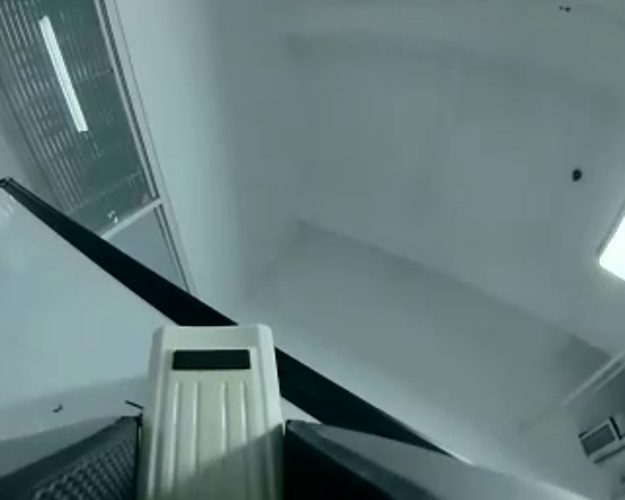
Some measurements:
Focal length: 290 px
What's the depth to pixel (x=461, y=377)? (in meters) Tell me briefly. In this image, the depth of pixel (x=461, y=377) is roughly 1.969 meters.
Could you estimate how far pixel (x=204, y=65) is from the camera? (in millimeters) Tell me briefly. Pixel (x=204, y=65) lies at roughly 1317 millimeters from the camera.
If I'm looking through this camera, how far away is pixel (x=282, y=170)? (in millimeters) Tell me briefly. In camera coordinates, pixel (x=282, y=170) has a depth of 2238 millimeters.
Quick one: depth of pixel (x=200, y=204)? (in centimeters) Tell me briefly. Pixel (x=200, y=204) appears at a camera distance of 161.0 centimeters.
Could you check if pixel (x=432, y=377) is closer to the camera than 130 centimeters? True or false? False.
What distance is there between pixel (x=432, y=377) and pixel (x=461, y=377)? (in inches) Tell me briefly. Between pixel (x=432, y=377) and pixel (x=461, y=377), the distance is 8.6 inches.
